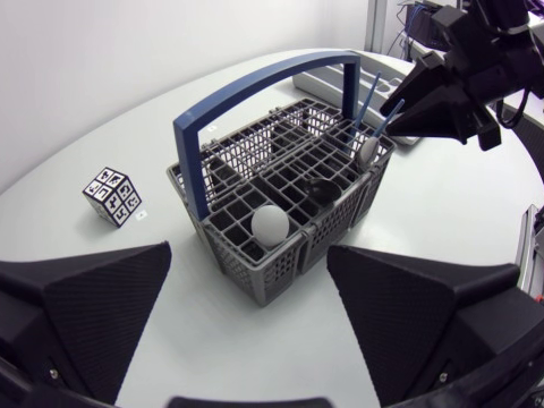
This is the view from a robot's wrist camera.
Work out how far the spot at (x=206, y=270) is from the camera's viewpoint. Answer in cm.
30.8 cm

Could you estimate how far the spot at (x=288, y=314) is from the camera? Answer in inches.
10.7 in

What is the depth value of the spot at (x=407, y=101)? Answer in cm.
23.5 cm

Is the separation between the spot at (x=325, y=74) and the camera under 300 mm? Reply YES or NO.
NO

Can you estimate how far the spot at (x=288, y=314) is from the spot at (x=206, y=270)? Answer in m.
0.114 m

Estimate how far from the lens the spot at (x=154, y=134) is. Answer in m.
0.497 m

